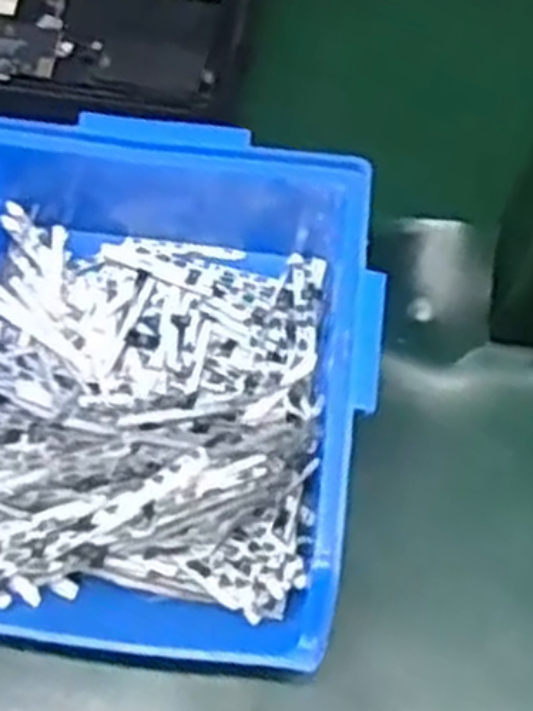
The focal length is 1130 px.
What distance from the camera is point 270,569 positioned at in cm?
30.7

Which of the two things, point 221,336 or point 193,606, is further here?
point 221,336

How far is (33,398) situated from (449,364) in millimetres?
129

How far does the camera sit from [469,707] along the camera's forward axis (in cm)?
33.0

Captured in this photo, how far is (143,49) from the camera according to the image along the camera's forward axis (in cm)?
38.4

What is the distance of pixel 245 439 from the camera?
1.088 feet

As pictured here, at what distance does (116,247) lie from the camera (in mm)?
369

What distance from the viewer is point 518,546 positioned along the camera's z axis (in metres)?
0.346

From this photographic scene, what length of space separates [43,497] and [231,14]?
186 mm

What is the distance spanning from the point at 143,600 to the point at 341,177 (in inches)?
5.01

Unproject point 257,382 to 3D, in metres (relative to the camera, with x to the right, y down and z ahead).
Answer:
(-0.003, 0.008, 0.348)

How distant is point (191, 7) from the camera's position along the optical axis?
0.391m

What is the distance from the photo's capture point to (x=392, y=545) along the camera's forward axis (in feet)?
1.119

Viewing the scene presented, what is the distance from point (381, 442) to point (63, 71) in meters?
0.164

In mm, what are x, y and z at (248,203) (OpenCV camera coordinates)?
(-6, -51, 374)

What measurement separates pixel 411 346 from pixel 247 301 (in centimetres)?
5.4

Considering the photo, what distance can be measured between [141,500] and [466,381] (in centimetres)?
11.2

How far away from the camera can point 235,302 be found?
0.364 m

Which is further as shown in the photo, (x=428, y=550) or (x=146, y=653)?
(x=428, y=550)

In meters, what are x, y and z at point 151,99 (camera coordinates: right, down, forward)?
(-0.039, -0.086, 0.374)
